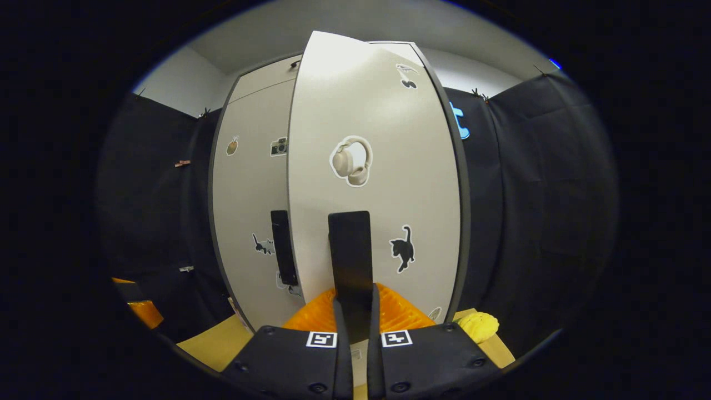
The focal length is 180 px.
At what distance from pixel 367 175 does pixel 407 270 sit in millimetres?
107

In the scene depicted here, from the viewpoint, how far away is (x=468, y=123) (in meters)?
0.741

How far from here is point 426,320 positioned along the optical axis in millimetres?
68

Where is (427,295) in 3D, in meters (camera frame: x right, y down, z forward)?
(0.082, 0.119, 0.168)

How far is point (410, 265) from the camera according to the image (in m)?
0.155

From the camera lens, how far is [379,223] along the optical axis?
0.139m

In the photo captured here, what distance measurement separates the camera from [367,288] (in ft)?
0.349

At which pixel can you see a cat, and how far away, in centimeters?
(402, 248), 15.0 centimeters

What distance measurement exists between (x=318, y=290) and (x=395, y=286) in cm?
7.7

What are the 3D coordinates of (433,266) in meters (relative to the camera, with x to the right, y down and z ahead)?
(0.084, 0.077, 0.171)

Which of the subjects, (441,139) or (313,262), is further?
(441,139)

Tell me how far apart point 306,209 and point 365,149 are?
7.0cm

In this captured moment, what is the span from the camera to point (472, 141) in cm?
74.4

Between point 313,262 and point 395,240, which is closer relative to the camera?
point 313,262

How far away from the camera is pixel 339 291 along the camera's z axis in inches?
3.81

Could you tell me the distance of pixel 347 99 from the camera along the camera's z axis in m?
0.130

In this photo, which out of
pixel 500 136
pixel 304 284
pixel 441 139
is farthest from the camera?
pixel 500 136

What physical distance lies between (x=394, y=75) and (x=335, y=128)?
0.134 meters
